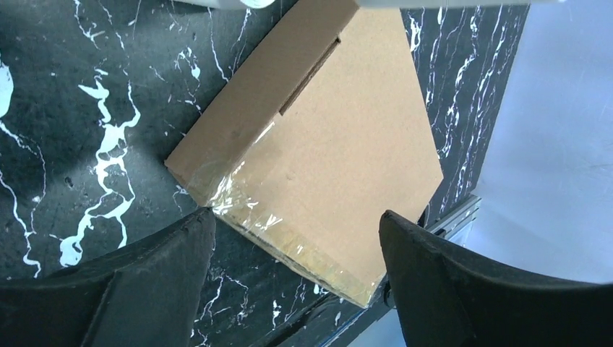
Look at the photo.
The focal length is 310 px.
What distance lies between the box near (305, 153) and the tips of the gripper? 5.8 cm
